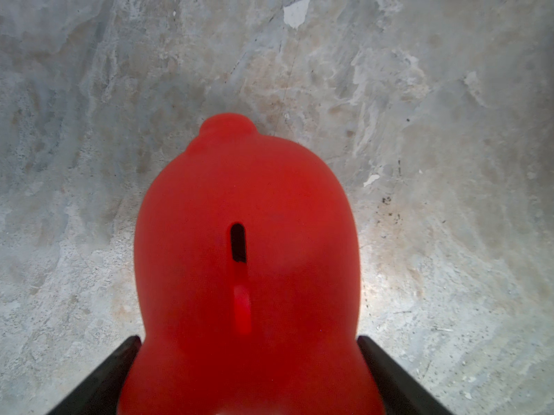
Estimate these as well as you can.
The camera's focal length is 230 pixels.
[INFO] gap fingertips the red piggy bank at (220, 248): 4.7 centimetres
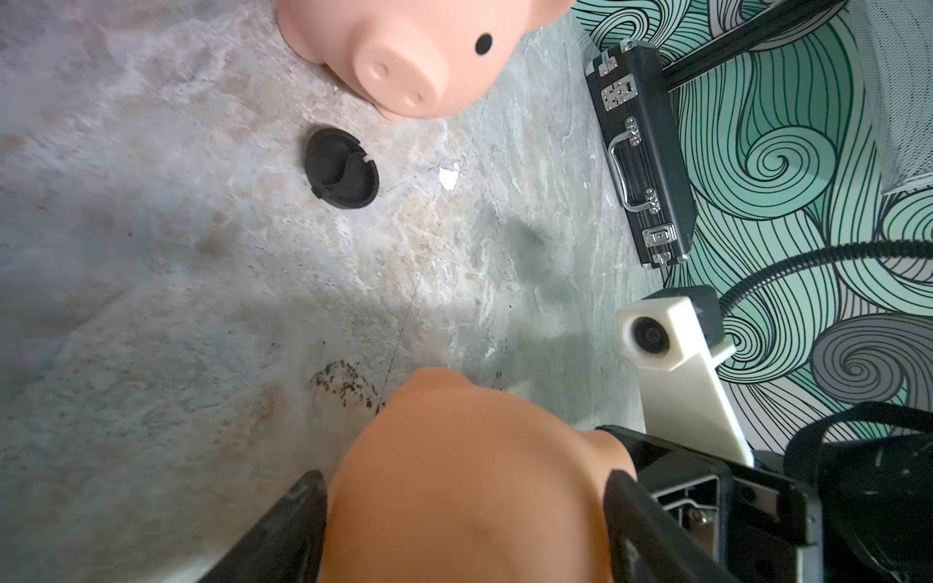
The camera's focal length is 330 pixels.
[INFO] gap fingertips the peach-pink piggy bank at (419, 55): 13.8 centimetres
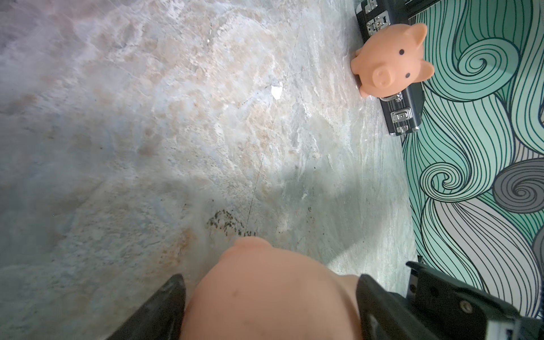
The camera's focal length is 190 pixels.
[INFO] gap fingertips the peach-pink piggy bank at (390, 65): 37.0 centimetres
